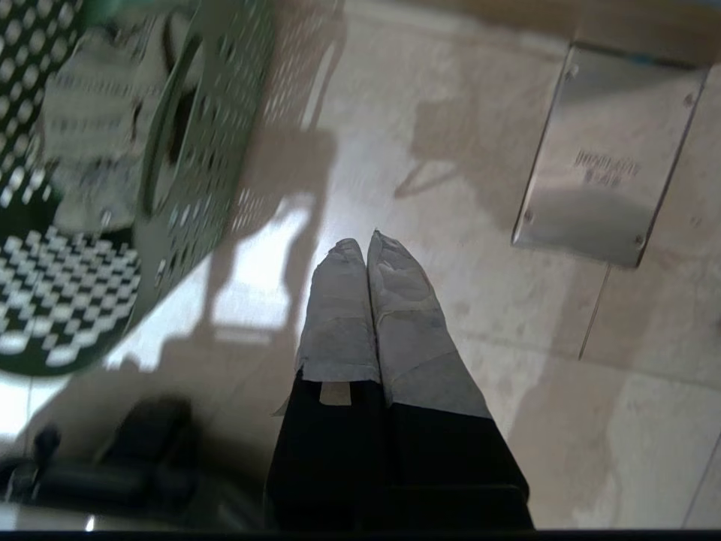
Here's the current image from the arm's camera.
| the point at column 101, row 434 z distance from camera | 65.2 centimetres |
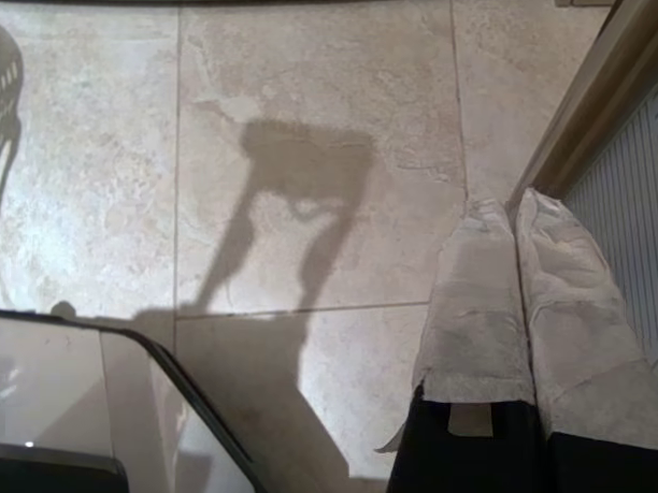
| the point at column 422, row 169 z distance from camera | 83.1 centimetres |
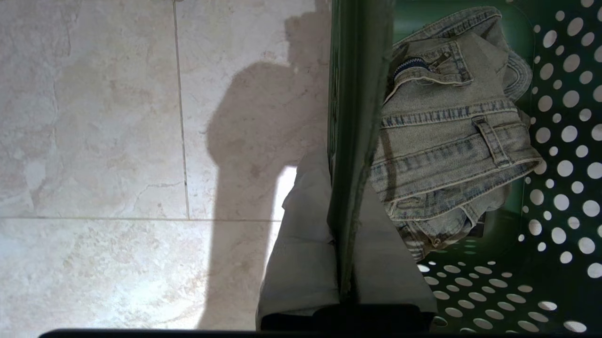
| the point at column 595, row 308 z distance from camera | 23.5 centimetres |
